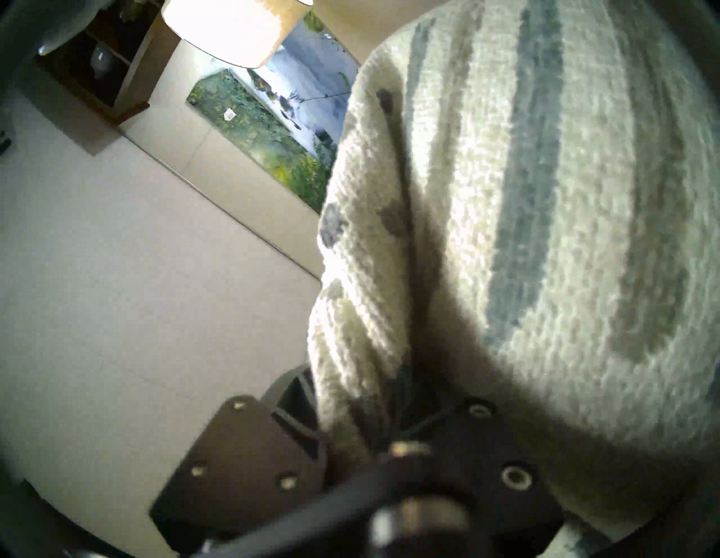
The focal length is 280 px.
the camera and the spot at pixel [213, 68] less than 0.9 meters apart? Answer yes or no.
no
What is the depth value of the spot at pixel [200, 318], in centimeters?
148.8 centimeters
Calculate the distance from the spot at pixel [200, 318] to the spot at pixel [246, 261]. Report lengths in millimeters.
548 millimeters
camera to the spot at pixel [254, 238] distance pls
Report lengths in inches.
80.2 inches
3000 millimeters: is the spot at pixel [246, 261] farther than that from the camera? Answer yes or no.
no
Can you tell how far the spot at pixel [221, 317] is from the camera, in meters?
1.590 meters
